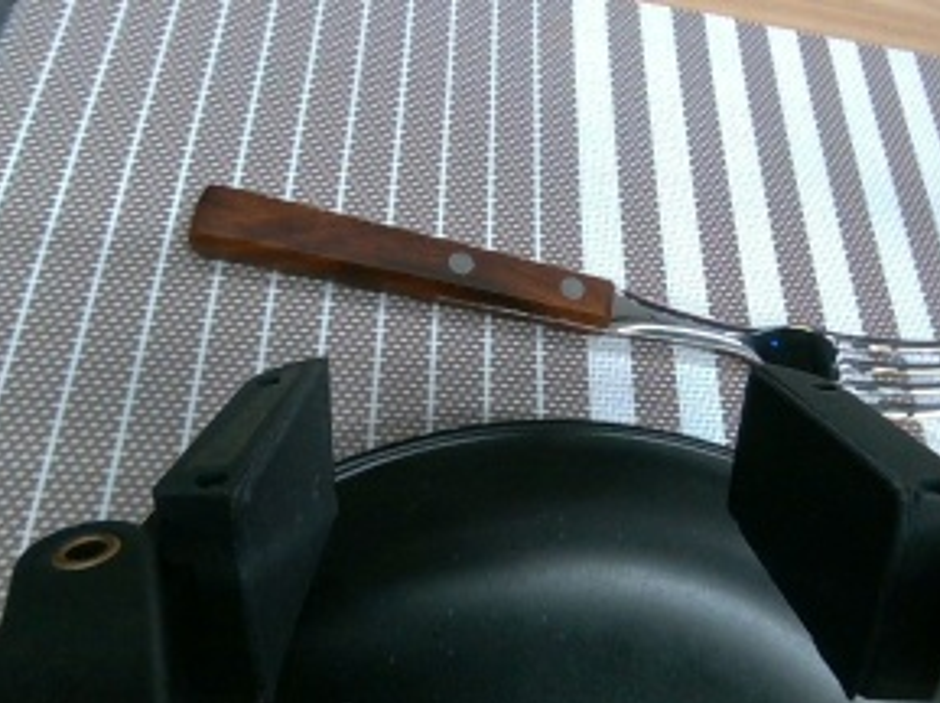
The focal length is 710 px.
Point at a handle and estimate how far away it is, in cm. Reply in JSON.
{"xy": [255, 229], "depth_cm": 15.7}
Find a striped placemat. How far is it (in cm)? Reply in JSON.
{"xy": [756, 170], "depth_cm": 20.5}
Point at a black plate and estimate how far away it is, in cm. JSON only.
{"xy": [551, 633], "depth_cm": 12.2}
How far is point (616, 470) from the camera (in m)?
0.121
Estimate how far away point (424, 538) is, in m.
0.115
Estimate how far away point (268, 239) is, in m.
0.157
